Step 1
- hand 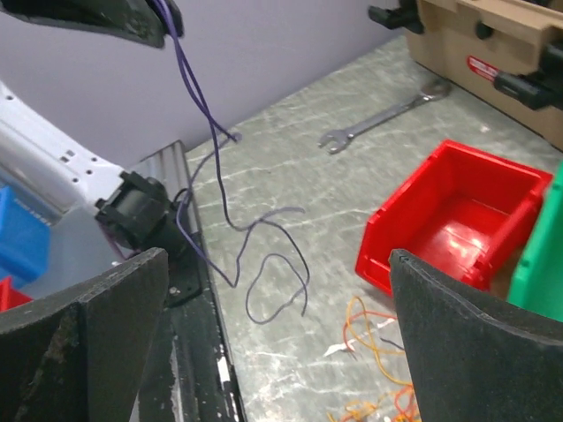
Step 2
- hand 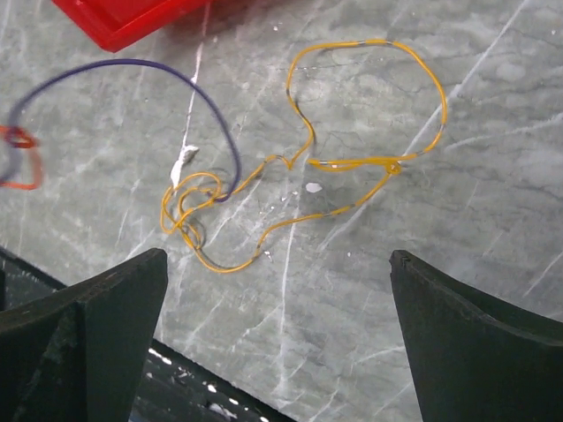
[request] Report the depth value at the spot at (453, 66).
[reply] 16.0 cm
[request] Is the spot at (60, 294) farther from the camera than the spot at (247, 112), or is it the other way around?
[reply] the spot at (247, 112)
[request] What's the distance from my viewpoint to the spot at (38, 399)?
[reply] 7.6 cm
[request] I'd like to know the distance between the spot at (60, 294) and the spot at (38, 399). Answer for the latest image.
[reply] 2.9 cm
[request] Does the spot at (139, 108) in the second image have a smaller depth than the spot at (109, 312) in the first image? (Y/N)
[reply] N
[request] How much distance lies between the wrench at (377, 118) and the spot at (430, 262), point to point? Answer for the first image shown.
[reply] 27.9 cm
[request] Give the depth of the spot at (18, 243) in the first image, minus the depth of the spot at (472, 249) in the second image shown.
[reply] 50.0 cm
